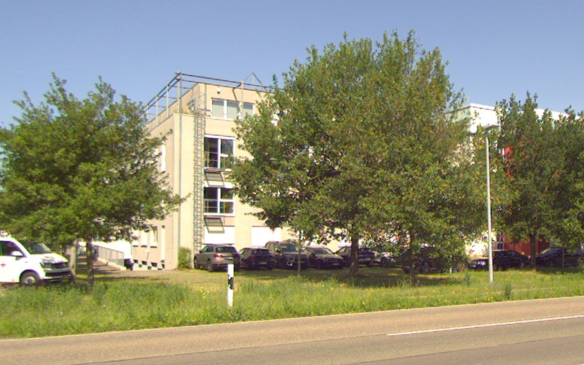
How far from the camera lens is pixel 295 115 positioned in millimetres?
26249

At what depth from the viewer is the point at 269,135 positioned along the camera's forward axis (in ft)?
90.7

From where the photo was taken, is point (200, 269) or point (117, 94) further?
point (200, 269)

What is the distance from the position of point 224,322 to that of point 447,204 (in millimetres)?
14333

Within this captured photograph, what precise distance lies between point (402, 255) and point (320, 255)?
50.5ft

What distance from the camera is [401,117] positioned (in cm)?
2303

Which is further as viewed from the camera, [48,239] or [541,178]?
[541,178]

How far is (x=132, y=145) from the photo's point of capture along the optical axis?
61.8ft

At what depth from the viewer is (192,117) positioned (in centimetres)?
4247

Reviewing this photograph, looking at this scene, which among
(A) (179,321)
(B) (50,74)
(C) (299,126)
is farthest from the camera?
(C) (299,126)

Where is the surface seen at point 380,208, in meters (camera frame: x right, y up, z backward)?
(3.13, -0.90, -19.97)

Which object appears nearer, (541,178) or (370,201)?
(370,201)

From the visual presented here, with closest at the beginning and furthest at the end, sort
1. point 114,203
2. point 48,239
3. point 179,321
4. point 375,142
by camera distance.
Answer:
point 179,321 → point 114,203 → point 48,239 → point 375,142

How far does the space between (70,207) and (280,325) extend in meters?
9.48

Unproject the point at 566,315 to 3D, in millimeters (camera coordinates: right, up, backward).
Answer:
(5019, -2324, -9832)

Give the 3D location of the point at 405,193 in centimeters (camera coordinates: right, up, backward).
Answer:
(409, -35, -2010)

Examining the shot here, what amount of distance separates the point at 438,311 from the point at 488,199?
1131cm

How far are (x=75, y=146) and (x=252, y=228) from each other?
2673cm

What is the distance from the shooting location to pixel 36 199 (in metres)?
18.2

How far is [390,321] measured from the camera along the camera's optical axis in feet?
32.0

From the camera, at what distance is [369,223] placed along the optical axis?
871 inches

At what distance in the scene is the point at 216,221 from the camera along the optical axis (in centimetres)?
4277

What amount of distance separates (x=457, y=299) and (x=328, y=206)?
1205cm
